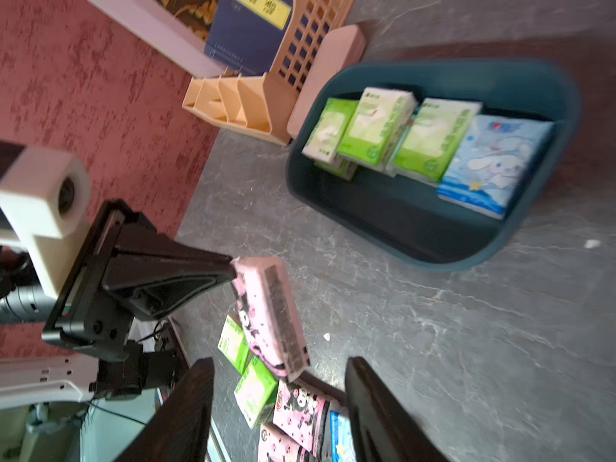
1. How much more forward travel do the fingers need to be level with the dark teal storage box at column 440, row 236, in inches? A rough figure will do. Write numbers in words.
six inches
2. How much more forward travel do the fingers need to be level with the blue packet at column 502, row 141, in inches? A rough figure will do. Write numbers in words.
six inches
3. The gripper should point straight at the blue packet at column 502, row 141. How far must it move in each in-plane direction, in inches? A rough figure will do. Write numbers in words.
right: seven inches, up: two inches
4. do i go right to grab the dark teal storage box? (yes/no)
yes
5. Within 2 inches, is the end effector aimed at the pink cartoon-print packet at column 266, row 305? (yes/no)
yes
